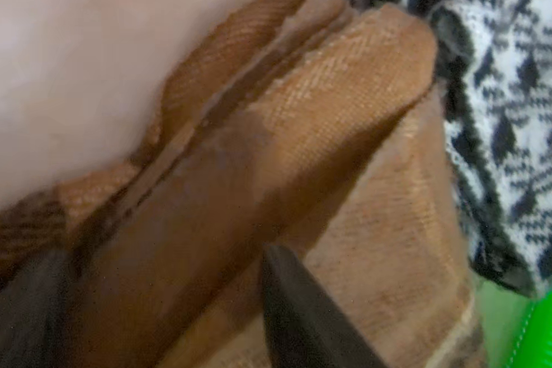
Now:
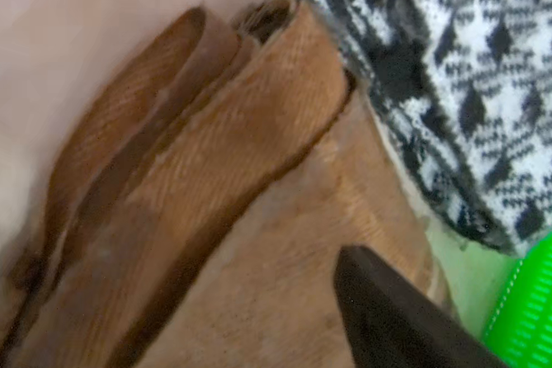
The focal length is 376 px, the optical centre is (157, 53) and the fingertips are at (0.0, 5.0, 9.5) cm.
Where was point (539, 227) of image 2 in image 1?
out of view
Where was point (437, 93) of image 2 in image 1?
[473, 114]
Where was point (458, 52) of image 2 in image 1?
[494, 77]
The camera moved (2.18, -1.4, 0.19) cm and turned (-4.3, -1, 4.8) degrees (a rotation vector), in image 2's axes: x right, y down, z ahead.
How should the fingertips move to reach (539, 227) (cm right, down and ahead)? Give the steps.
In image 1: out of view, so can't triangulate
Depth by eye ≈ 20.2 cm
Right of the camera ≈ 20.6 cm
Down from the camera ≈ 8.8 cm
From the fingertips = (right, down, depth) - fingertips = (20.6, 8.8, 20.2) - (0.0, 5.0, 9.5) = (20.6, 3.8, 10.7) cm
If I closed now, would that point be between the fingertips? no
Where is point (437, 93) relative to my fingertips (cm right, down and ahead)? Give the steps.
In image 1: (473, 114)
Lens distortion: small
With the camera's turn undone = (473, 114) rotated by (4.3, 1, -4.8) degrees = (485, 59)
Disparity in x = 485 - 437 = 48 px
Pixels from centre = 485 - 157 = 328 px
Depth = (focal length * move right - pixels from centre * move ahead) / disparity = (376 * 2.18 - 328 * 0.19) / 48 = (819.68 - 62.32) / 48 = 757.36 / 48 = 15.8 cm
Right of the camera ≈ 11.8 cm
Down from the camera ≈ 1.5 cm
From the fingertips = (right, down, depth) - fingertips = (11.8, 1.5, 15.8) - (0.0, 5.0, 9.5) = (11.8, -3.5, 6.3) cm
If I closed now, would that point be between the fingertips? no
